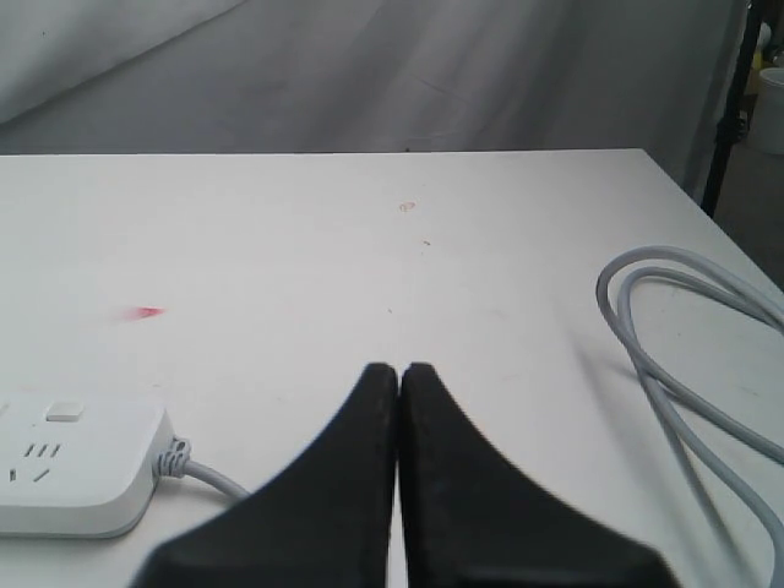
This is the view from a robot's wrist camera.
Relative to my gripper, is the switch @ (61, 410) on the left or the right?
Left
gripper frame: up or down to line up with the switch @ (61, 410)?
Down
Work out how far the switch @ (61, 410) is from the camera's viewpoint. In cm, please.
31.6 centimeters
